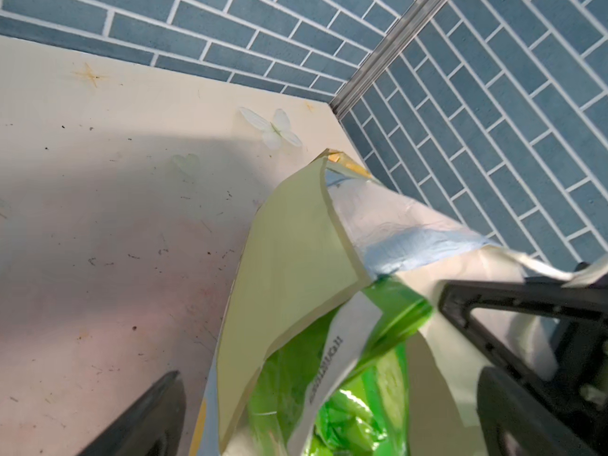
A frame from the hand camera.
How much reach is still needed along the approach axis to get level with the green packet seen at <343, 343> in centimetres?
1.5 cm.
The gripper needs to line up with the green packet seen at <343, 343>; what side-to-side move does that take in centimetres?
Right 0.6 cm.
